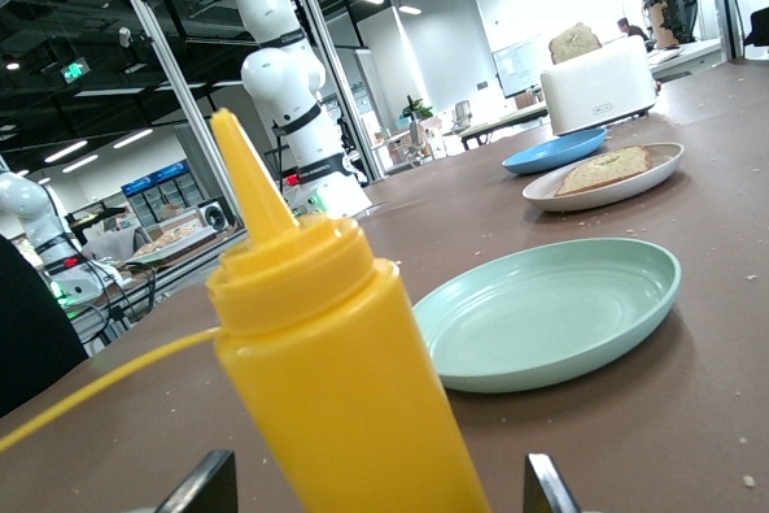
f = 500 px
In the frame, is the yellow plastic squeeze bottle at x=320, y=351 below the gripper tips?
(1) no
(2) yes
(1) no
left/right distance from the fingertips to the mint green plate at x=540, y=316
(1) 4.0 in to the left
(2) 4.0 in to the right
(2) 4.0 in to the right
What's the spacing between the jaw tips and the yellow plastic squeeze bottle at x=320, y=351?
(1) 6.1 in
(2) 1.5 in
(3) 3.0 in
(3) 3.0 in
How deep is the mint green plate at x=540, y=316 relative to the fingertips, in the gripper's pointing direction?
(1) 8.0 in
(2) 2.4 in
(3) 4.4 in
(1) 8.0 in
